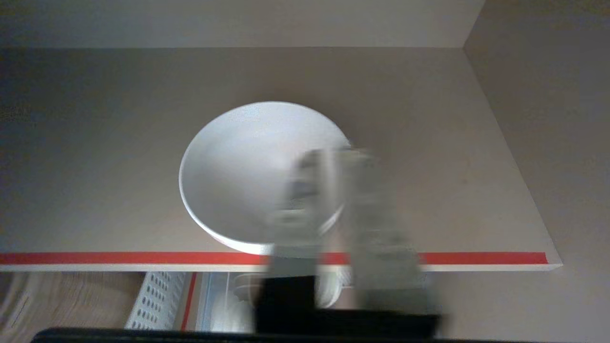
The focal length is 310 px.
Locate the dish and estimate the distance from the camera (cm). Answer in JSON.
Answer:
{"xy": [248, 176], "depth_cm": 25.3}

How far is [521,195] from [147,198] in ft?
1.055

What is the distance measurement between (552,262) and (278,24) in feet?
1.147

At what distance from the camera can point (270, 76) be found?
355 mm

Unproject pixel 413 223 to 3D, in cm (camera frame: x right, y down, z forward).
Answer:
(8.8, 4.2, 25.3)

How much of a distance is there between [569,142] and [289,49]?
0.972 ft

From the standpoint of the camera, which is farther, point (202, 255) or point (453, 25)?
point (453, 25)

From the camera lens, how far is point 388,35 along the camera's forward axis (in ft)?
1.216

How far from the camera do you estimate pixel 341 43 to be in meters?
0.380

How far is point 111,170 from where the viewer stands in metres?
0.282

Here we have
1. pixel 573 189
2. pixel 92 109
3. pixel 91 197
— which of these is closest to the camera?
pixel 573 189

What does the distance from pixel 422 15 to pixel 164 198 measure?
0.339m

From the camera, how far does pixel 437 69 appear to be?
361 millimetres

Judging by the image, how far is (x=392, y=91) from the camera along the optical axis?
344mm

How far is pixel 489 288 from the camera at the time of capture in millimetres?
315

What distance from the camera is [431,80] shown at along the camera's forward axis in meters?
0.351

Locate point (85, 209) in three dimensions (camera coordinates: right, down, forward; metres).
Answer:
(-0.189, 0.032, 0.260)
